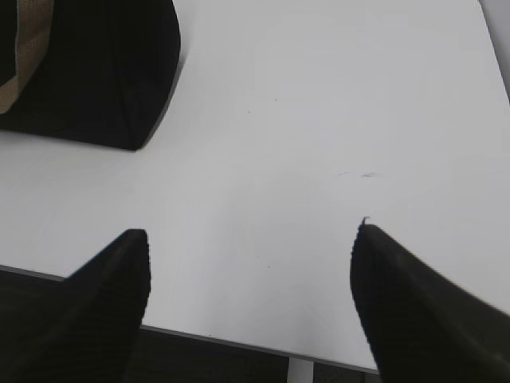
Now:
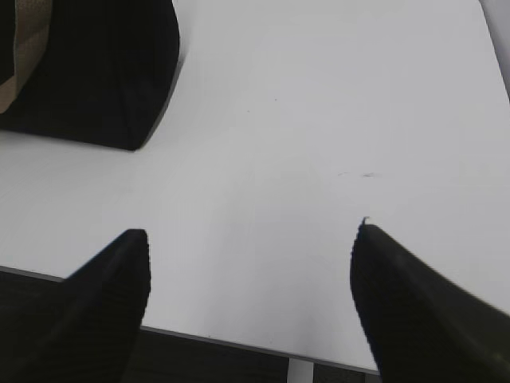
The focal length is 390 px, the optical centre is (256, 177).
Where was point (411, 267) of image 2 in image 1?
on the gripper
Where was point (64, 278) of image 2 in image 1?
[65, 278]
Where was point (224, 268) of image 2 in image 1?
[224, 268]
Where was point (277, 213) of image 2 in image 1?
[278, 213]
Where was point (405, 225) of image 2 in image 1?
[405, 225]
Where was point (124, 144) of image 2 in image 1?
[125, 145]
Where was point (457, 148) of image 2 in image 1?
[457, 148]
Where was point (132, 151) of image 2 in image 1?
[133, 151]
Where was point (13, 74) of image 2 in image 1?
[15, 75]
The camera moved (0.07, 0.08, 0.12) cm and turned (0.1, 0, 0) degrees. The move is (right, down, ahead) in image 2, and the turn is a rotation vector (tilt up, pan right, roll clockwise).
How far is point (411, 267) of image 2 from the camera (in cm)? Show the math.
Same point in image 1: it moves with the camera, so can't triangulate
Depth by eye ≈ 9.2 cm
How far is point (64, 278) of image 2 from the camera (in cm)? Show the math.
Same point in image 1: (65, 278)
Lens distortion: small
Corrected for the turn = (65, 278) rotated by (-0.1, 0, 0) degrees = (65, 279)
Parallax in x = 65 - 64 = 1 px, too small to triangulate
Depth by eye ≈ 31.9 cm
